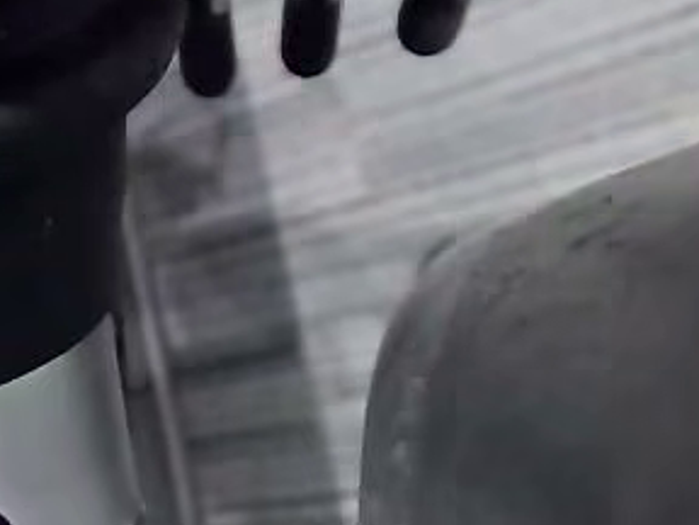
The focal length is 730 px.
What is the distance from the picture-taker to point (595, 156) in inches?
22.80

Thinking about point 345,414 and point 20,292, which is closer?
point 20,292

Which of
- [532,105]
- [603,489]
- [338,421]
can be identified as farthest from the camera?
[338,421]

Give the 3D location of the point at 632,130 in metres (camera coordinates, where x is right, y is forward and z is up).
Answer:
(0.210, 0.569, 0.101)

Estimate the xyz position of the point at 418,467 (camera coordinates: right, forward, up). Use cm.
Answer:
(1.1, 12.7, -3.4)

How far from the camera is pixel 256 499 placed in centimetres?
69.8

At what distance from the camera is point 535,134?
1.945ft

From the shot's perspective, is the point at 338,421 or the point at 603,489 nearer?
the point at 603,489

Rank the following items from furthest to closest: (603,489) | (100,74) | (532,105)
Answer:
(532,105), (603,489), (100,74)

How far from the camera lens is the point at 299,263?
671 mm

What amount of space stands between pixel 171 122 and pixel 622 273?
0.641m

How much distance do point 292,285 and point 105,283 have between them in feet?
2.004

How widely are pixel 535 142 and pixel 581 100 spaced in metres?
0.046

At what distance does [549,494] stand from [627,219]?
0.052 m

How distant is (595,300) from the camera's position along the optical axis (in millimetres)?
127

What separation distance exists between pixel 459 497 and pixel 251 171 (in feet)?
1.926

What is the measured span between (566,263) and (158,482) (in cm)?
37.7

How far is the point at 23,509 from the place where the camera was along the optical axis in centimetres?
6.3

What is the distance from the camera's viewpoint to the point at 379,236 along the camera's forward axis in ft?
2.106

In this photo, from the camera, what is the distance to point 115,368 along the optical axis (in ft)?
0.229

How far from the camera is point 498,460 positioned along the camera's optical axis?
4.71 inches

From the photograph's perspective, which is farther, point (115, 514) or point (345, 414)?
point (345, 414)

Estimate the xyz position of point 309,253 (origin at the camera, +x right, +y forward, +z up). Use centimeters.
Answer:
(-3.8, 66.6, 0.8)
